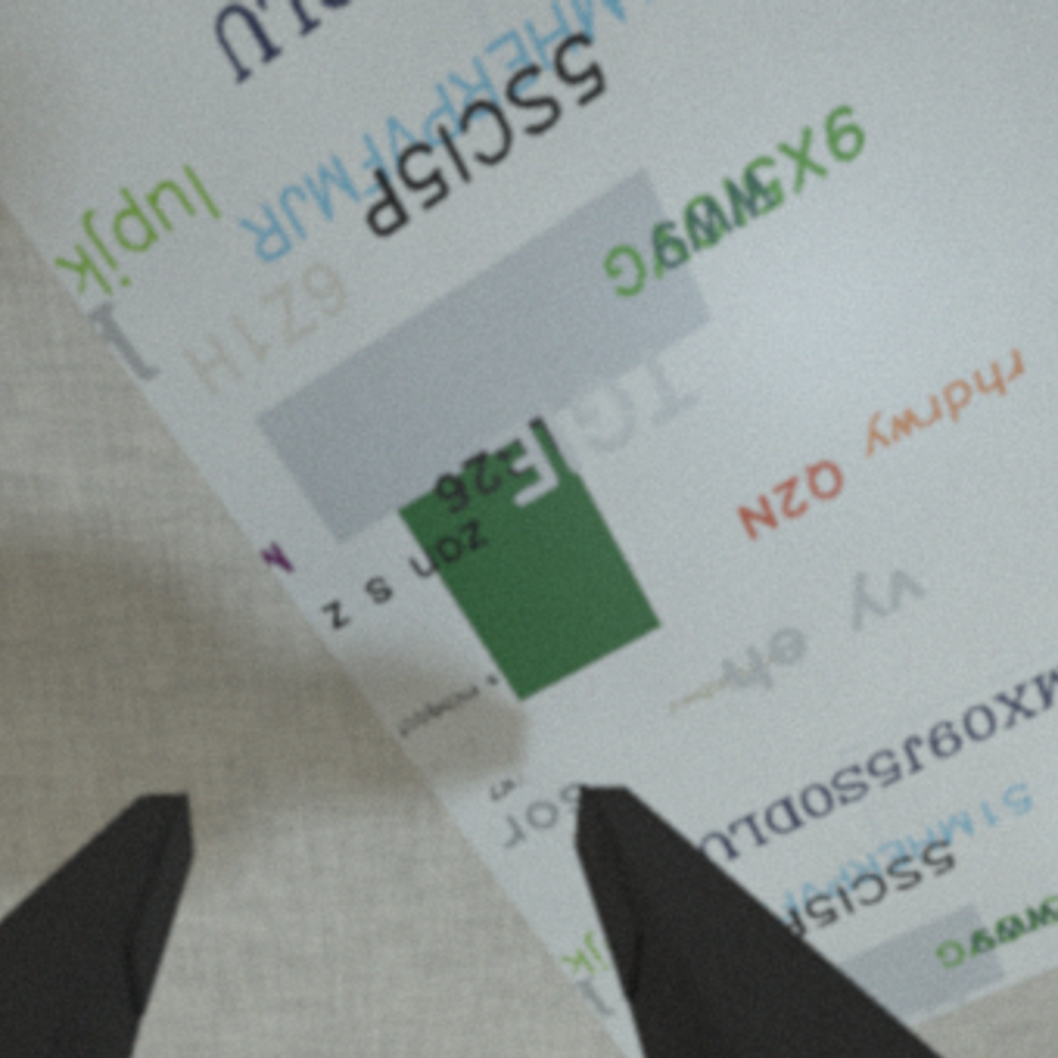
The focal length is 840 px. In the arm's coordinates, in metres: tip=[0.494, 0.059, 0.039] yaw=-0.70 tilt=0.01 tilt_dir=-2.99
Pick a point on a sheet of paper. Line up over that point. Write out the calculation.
Sheet of paper: at (689, 418)
Going straight down, the gripper lands at: (386, 742)
Offset right in the image ≈ 0.051 m
Offset up in the image ≈ 0.062 m
Image right, in the arm's axes = (cos(yaw), sin(yaw)) = (cos(-0.70), sin(-0.70)) = (0.765, -0.644)
Image up, in the arm's axes = (-sin(yaw), cos(yaw)) = (0.644, 0.765)
Move = offset right * image right + offset up * image up = 0.051 * (0.765, -0.644) + 0.062 * (0.644, 0.765) = (0.079, 0.015) m
Goal = tip + move = (0.494, 0.059) + (0.079, 0.015) = (0.573, 0.074) m
Length of the move = sqrt(0.079^2 + 0.015^2) = 0.080 m
Lined up before moving (within 0.02 m)? 0.080 >= 0.02, so no
